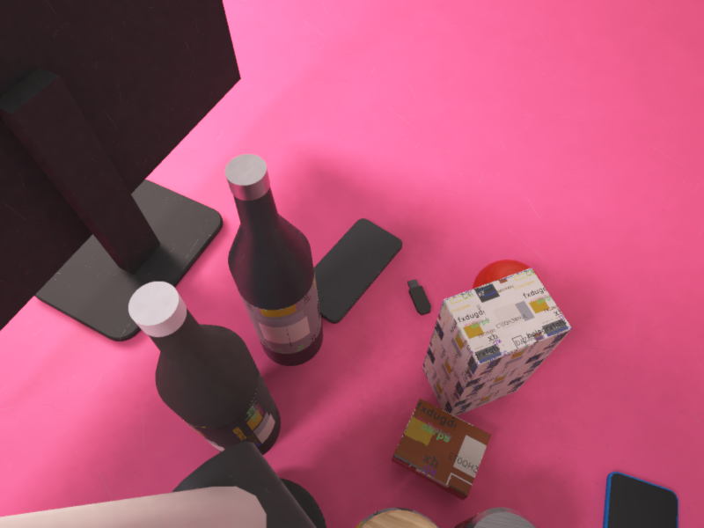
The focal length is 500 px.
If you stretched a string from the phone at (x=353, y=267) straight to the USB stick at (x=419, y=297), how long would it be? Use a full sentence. The vector from the phone at (x=353, y=267) to the USB stick at (x=419, y=297) has a length of 9.4 centimeters.
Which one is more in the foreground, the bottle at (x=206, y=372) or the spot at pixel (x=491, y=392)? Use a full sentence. Between the bottle at (x=206, y=372) and the spot at pixel (x=491, y=392), the one that comes first in depth is the bottle at (x=206, y=372).
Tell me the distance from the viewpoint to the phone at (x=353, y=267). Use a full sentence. The distance from the camera to the phone at (x=353, y=267) is 65.9 centimeters.
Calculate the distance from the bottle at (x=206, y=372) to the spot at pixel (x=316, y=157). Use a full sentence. The vector from the bottle at (x=206, y=372) to the spot at pixel (x=316, y=157) has a length of 47.9 centimeters.
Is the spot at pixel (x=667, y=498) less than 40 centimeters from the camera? No.
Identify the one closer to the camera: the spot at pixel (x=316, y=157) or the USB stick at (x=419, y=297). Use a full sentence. Of the spot at pixel (x=316, y=157) and the USB stick at (x=419, y=297), nearest the camera position is the USB stick at (x=419, y=297).
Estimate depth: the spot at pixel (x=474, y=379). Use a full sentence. The photo places the spot at pixel (x=474, y=379) at a depth of 45.1 centimeters.
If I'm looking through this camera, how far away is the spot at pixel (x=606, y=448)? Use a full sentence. The spot at pixel (x=606, y=448) is at a depth of 54.6 centimeters.
